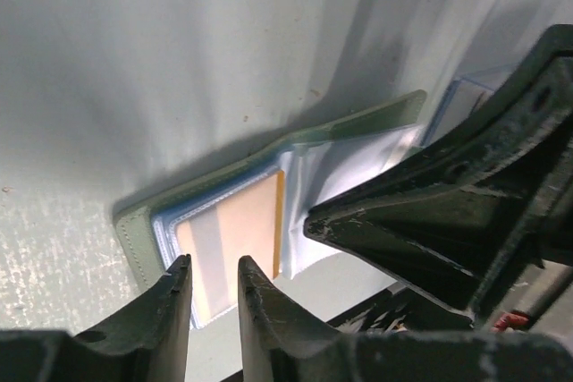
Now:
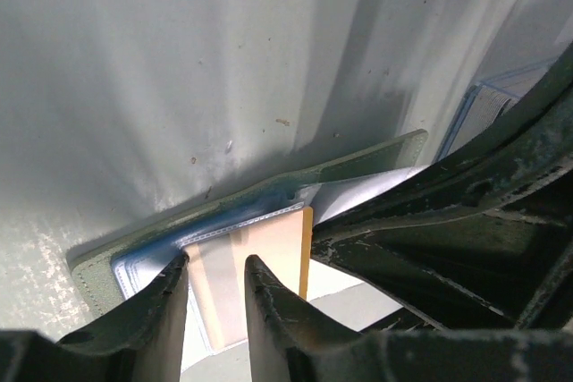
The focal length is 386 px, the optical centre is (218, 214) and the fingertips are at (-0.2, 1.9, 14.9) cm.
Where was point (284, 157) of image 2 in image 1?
[297, 115]
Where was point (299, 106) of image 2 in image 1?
[309, 72]
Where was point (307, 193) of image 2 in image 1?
[318, 153]
